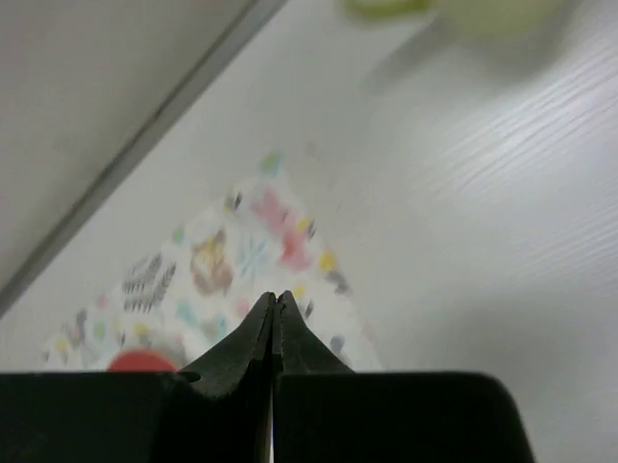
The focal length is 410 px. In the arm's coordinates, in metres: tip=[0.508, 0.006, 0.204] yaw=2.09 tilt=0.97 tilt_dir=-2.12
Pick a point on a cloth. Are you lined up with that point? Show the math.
Cloth: pixel (254, 243)
Spot straight below the gripper: (426, 260)
Offset right in the picture ≈ -0.155 m
Offset up in the picture ≈ 0.010 m
Picture right, in the arm's axes = (cos(yaw), sin(yaw)) = (cos(2.09), sin(2.09)) = (-0.496, 0.868)
Picture up, in the arm's axes = (-sin(yaw), cos(yaw)) = (-0.868, -0.496)
Move = offset right × picture right + offset up × picture up = -0.155 × (-0.496, 0.868) + 0.010 × (-0.868, -0.496) = (0.068, -0.139) m
New position = tip + move = (0.508, 0.006) + (0.068, -0.139) = (0.576, -0.133) m
Distance to move = √(0.068² + (-0.139)²) = 0.155 m
Lined up (within 0.02 m)? 0.155 ≥ 0.02, so no
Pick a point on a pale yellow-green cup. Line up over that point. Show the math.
Pale yellow-green cup: pixel (470, 17)
Spot straight below the gripper: (426, 260)
Offset right in the picture ≈ 0.034 m
Offset up in the picture ≈ 0.152 m
Picture right, in the arm's axes = (cos(yaw), sin(yaw)) = (cos(2.09), sin(2.09)) = (-0.496, 0.868)
Picture up, in the arm's axes = (-sin(yaw), cos(yaw)) = (-0.868, -0.496)
Move = offset right × picture right + offset up × picture up = 0.034 × (-0.496, 0.868) + 0.152 × (-0.868, -0.496) = (-0.149, -0.046) m
New position = tip + move = (0.508, 0.006) + (-0.149, -0.046) = (0.359, -0.040) m
Distance to move = √((-0.149)² + (-0.046)²) = 0.156 m
Lined up to begin with (within 0.02 m)? 0.156 ≥ 0.02, so no
